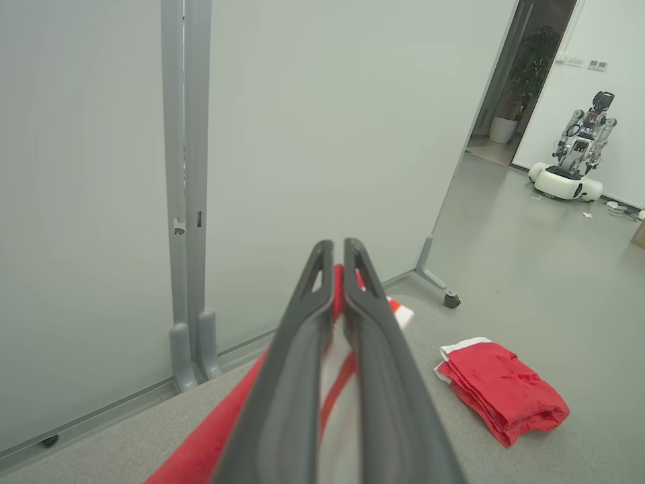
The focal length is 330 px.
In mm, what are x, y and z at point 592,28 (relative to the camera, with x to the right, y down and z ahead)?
(2443, -1926, 2698)

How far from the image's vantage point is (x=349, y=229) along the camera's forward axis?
3.200 feet

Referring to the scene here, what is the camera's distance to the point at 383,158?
0.919 metres

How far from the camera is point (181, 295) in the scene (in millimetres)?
703

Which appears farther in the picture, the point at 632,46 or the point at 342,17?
the point at 632,46

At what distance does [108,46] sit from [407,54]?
2.116ft

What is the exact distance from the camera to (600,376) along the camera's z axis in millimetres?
1167

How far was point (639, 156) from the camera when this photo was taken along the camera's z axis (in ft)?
8.708

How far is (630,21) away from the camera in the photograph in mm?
2477

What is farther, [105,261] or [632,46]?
[632,46]

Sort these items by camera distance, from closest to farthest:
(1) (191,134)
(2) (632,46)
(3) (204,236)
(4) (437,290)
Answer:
(1) (191,134) < (3) (204,236) < (4) (437,290) < (2) (632,46)

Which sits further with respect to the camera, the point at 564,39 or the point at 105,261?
the point at 564,39

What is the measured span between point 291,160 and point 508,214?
2.204 metres

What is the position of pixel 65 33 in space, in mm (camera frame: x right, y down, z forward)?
(-324, -262, 391)

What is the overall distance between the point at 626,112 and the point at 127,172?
12.493ft

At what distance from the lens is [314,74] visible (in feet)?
2.127

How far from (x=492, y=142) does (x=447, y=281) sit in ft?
10.971

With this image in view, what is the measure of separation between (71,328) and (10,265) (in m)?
0.160

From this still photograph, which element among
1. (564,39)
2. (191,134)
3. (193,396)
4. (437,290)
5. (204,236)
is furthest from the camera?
(564,39)

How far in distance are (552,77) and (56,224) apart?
158.55 inches

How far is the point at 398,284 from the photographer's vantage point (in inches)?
55.32

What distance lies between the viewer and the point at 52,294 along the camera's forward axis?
53.6cm

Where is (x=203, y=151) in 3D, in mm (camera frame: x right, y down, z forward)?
(-212, -164, 585)
